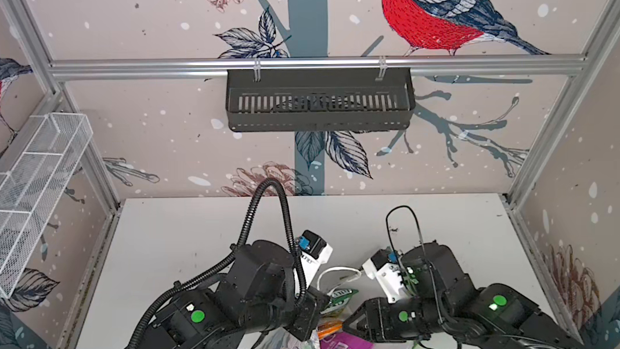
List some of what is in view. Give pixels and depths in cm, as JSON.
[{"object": "black wire basket", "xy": [267, 103], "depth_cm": 95.2}]
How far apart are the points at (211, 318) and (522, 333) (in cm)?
36.2
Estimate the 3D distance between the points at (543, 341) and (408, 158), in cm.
76.8
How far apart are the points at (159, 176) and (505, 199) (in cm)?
102.1
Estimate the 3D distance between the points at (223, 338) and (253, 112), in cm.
60.9
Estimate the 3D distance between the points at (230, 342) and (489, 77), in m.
0.886
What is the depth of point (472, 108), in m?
1.060
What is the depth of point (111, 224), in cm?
125.9
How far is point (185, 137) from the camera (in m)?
1.114
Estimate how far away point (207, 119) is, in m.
1.080
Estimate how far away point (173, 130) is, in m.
1.105
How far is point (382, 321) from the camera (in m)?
0.631
